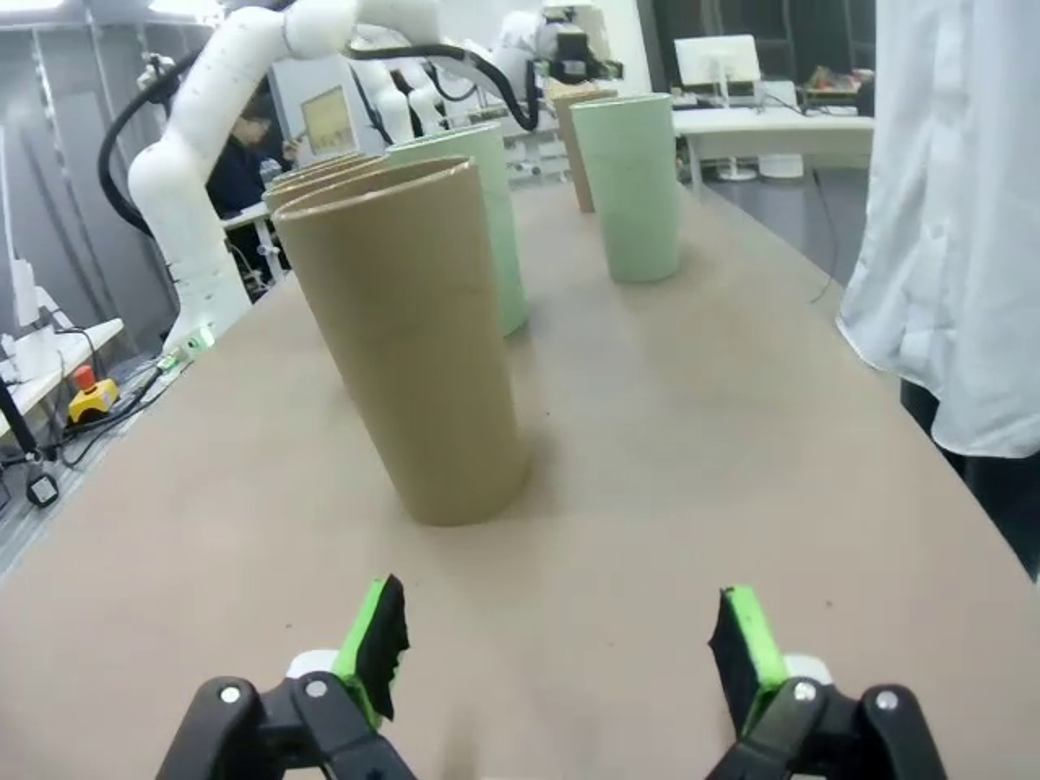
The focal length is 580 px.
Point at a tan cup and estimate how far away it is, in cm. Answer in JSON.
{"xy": [387, 247], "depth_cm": 19.9}
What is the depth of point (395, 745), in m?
0.181
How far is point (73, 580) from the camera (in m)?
0.287
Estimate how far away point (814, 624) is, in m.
0.189
